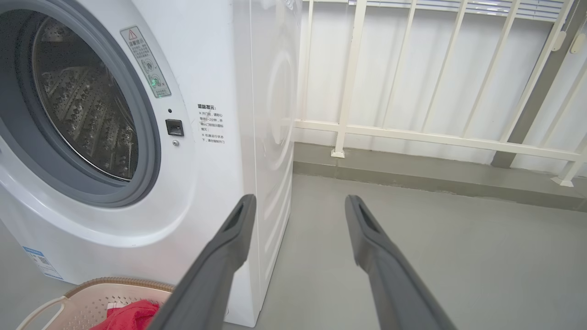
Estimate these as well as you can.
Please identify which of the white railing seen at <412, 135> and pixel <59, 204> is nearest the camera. pixel <59, 204>
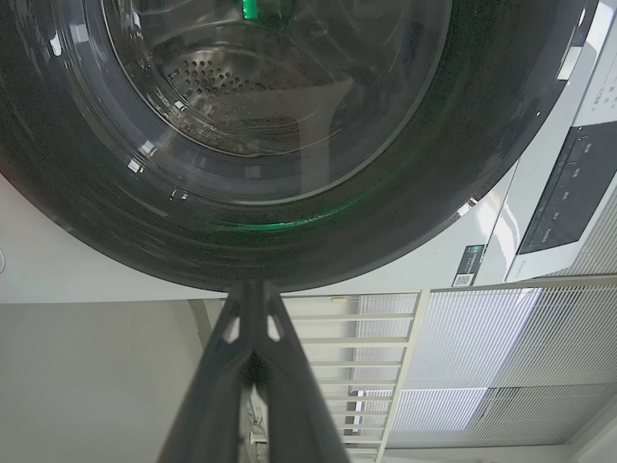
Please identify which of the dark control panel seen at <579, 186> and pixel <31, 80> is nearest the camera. pixel <31, 80>
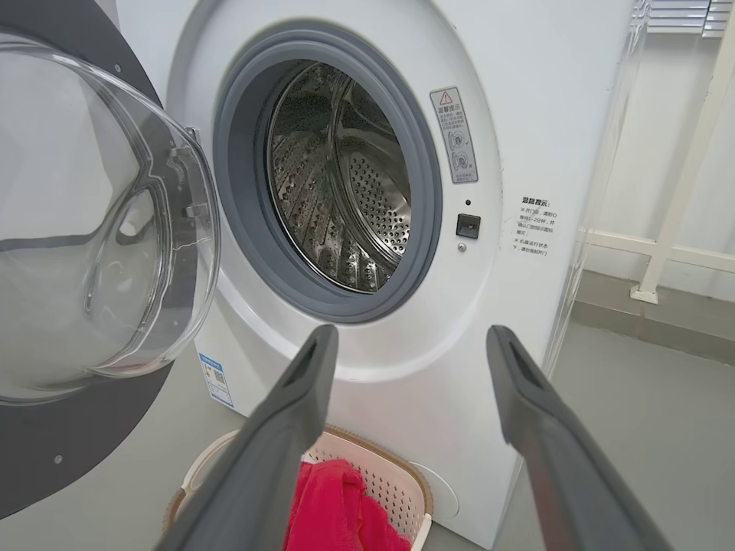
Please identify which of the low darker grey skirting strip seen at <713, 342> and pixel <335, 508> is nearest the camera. pixel <335, 508>
